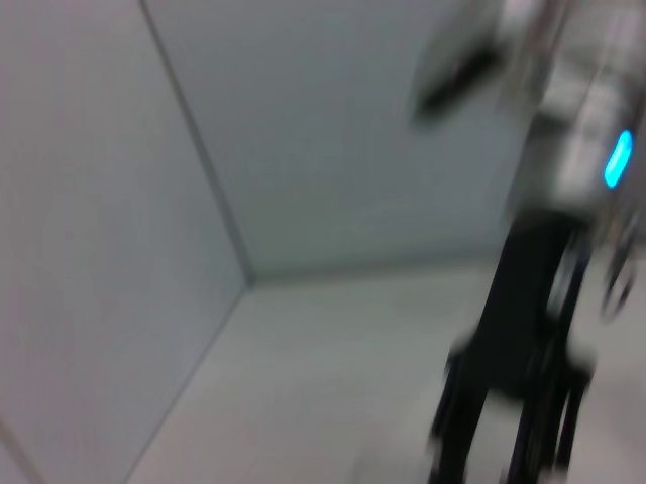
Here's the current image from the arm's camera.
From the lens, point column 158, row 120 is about 70.3cm away.
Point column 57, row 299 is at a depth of 54.9cm.
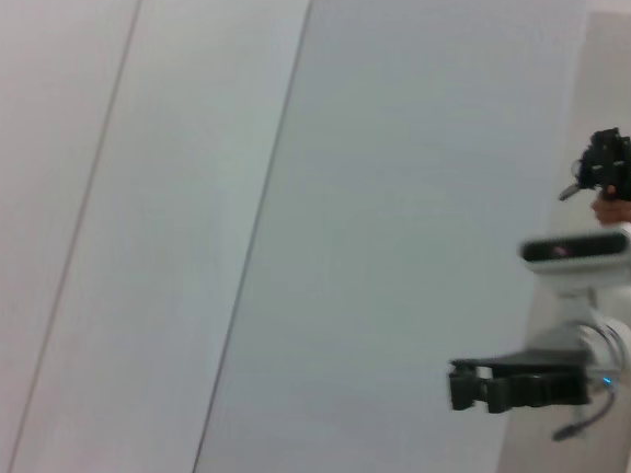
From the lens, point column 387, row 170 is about 95.2cm away.
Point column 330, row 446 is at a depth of 91.1cm.
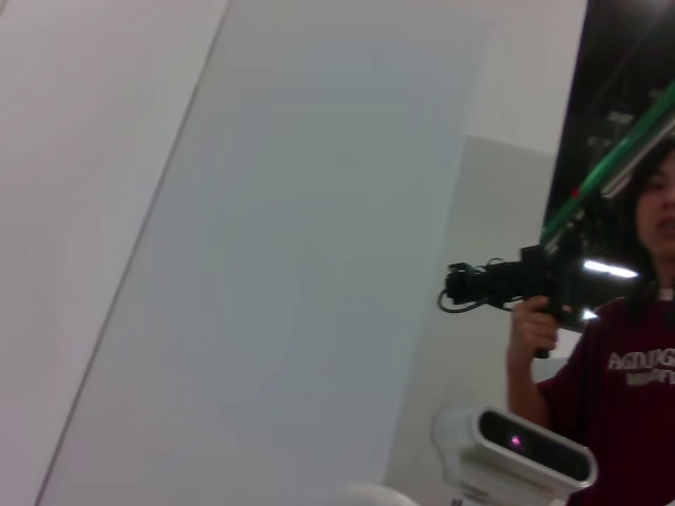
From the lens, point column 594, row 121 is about 449.5cm away.
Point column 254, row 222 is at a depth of 87.4cm.
